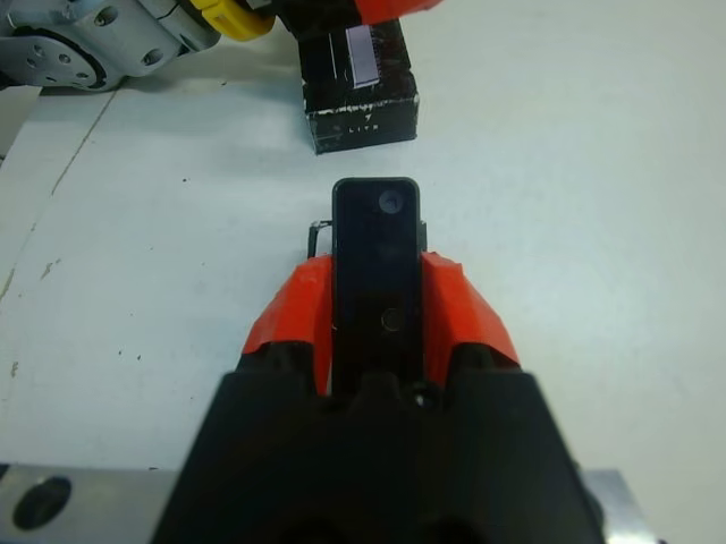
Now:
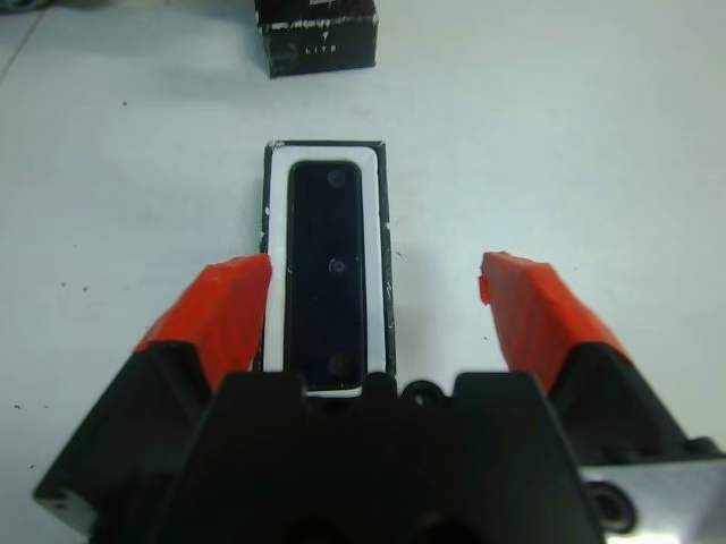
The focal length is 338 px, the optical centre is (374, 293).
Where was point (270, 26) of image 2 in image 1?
[316, 113]
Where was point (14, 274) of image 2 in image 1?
[79, 340]
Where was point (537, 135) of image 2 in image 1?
[583, 201]
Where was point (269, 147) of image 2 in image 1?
[312, 227]
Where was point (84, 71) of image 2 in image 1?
[151, 151]
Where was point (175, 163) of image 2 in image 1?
[227, 237]
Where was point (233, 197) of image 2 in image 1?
[277, 269]
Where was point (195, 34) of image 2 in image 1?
[250, 114]
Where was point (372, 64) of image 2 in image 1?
[413, 136]
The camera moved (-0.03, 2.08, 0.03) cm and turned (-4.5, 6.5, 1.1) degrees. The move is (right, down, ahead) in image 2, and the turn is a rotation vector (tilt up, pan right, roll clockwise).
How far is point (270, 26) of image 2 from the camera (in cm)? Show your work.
In image 1: (316, 113)
Lens distortion: small
With the camera's turn undone = (316, 113) rotated by (4.5, -6.5, -1.1) degrees = (268, 73)
Disparity in y = 73 - 26 = 47 px
Pixels from centre = 73 - 293 = -220 px
Depth = (focal length × move down - pixels from centre × move ahead) / disparity = (338 × 2.08 - (-220) × 0.03) / 47 = (703.04 - (-6.6)) / 47 = 709.64 / 47 = 15.1 cm
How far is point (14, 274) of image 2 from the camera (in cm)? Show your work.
In image 1: (79, 340)
Lens distortion: too large to triangulate
Estimated depth ≈ 13.9 cm
